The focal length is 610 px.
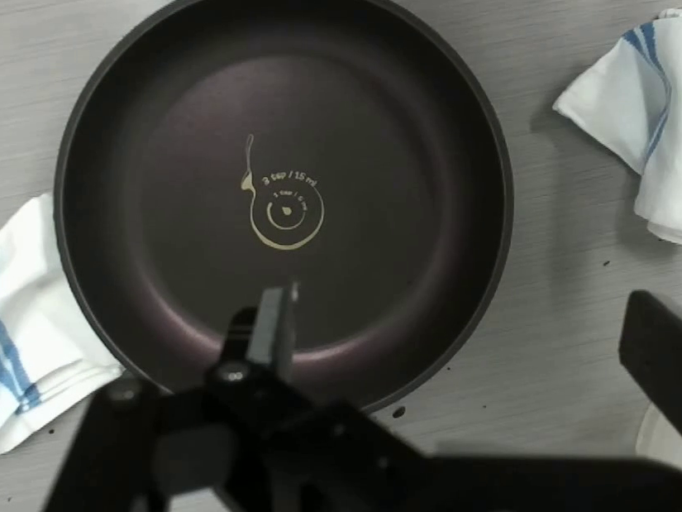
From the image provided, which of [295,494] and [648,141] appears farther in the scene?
[648,141]

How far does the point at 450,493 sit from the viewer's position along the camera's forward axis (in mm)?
78

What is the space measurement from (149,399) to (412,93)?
0.385m

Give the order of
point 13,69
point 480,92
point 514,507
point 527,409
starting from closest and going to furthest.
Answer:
point 514,507
point 480,92
point 13,69
point 527,409

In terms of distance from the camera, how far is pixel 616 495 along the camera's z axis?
0.089m

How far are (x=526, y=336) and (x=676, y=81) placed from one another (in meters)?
0.222

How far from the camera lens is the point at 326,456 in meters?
0.087

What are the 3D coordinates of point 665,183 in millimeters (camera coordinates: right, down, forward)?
(228, -51, 426)

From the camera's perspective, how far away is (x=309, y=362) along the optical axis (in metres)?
0.486

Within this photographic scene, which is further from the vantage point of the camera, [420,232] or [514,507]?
[420,232]

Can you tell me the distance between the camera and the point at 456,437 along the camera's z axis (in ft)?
1.713

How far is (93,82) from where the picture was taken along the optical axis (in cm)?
40.4

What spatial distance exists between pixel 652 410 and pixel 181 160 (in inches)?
17.24

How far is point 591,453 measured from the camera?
53.1 centimetres

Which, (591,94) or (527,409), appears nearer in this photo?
(591,94)

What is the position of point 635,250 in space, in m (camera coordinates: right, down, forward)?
(0.240, -0.005, 0.495)

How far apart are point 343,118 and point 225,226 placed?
0.123 m

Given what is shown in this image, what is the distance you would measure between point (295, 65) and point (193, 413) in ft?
1.243

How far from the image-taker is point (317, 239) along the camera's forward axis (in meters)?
0.477

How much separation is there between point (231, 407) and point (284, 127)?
0.375 meters

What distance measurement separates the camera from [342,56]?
0.447 metres

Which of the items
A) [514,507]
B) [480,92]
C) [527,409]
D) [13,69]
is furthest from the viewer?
[527,409]

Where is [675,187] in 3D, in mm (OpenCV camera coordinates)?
(231, -48, 418)
